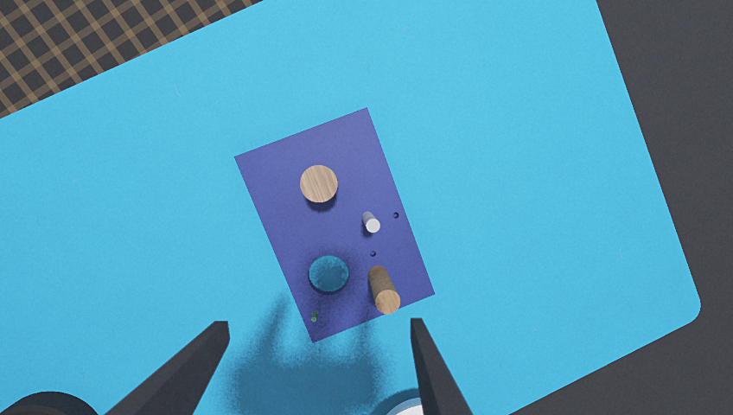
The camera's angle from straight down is 7 deg.
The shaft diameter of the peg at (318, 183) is 2.6 centimetres.
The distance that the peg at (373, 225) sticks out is 4.8 centimetres.
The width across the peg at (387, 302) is 1.7 centimetres.
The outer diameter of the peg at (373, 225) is 1.0 centimetres.
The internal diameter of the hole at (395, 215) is 0.6 centimetres.
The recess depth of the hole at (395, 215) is 0.8 centimetres.
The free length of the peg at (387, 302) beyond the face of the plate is 6.2 centimetres.
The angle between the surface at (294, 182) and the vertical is 90 deg.
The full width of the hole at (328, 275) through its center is 3.6 centimetres.
